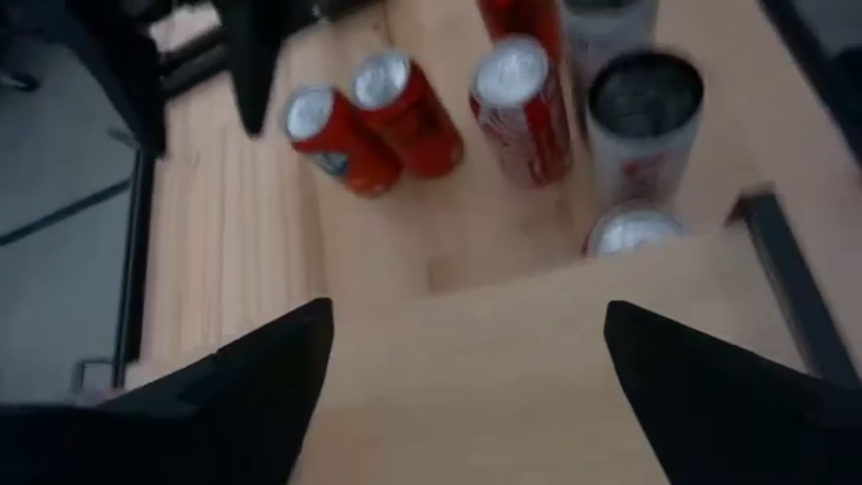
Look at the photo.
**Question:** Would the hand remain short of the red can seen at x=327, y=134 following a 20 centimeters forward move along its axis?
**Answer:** Yes.

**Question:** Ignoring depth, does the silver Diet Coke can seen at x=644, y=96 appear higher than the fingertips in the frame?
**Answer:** Yes.

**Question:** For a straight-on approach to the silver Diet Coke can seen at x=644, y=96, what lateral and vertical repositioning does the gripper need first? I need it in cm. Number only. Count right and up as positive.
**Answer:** (9.4, 5.2)

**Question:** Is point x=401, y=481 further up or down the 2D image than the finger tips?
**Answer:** Down.

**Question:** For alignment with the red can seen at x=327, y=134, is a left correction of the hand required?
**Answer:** Yes.

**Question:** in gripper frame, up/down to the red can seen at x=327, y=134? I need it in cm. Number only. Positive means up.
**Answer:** 2.1

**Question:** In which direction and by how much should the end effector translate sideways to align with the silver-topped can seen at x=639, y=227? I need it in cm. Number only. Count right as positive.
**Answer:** 10.1

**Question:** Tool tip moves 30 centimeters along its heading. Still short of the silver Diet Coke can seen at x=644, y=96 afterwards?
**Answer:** No.

